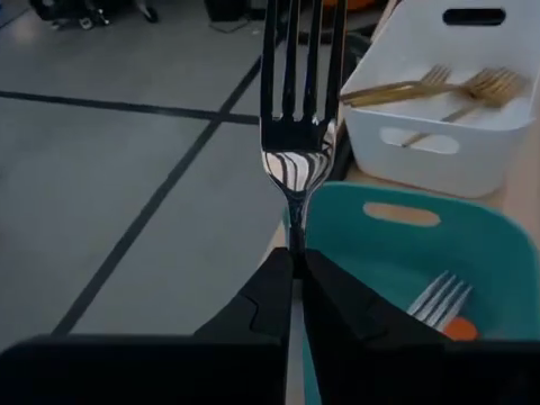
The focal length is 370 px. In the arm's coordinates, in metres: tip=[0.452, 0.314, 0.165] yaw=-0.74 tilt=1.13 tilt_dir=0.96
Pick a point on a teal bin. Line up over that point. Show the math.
Teal bin: pixel (492, 241)
Going straight down, the gripper lands at: (302, 269)
Error right in the image ~ 0.096 m
Error up in the image ~ 0.070 m
Image right, in the arm's axes = (cos(yaw), sin(yaw)) = (cos(-0.74), sin(-0.74)) = (0.738, -0.674)
Image up, in the arm's axes = (-sin(yaw), cos(yaw)) = (0.674, 0.738)
Move = error right * image right + error up * image up = 0.096 * (0.738, -0.674) + 0.070 * (0.674, 0.738) = (0.118, -0.013) m
New position = tip + move = (0.452, 0.314) + (0.118, -0.013) = (0.570, 0.301) m
Length of the move = sqrt(0.118**2 + (-0.013)**2) = 0.119 m
Lined up to begin with (within 0.02 m)? 0.119 >= 0.02, so no
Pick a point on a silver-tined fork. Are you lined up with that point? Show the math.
Silver-tined fork: pixel (295, 136)
Going straight down, the gripper lands at: (302, 269)
Error right in the image ~ 0.005 m
Error up in the image ~ 0.027 m
Image right, in the arm's axes = (cos(yaw), sin(yaw)) = (cos(-0.74), sin(-0.74)) = (0.738, -0.674)
Image up, in the arm's axes = (-sin(yaw), cos(yaw)) = (0.674, 0.738)
Move = error right * image right + error up * image up = 0.005 * (0.738, -0.674) + 0.027 * (0.674, 0.738) = (0.022, 0.017) m
New position = tip + move = (0.452, 0.314) + (0.022, 0.017) = (0.474, 0.331) m
Length of the move = sqrt(0.022**2 + 0.017**2) = 0.028 m
Lined up (within 0.02 m)? 0.028 >= 0.02, so no
